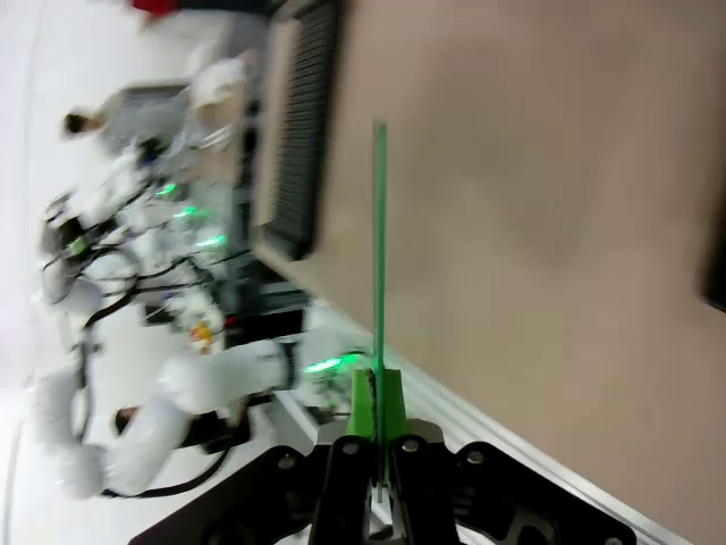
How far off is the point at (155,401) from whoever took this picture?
About 711 mm from the camera.
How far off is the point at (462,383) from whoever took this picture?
About 441 mm from the camera.
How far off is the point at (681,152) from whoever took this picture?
About 225 mm from the camera.
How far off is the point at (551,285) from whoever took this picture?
About 338 mm from the camera.
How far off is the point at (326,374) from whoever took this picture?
About 903 mm from the camera.
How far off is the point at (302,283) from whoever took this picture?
About 754 mm from the camera.
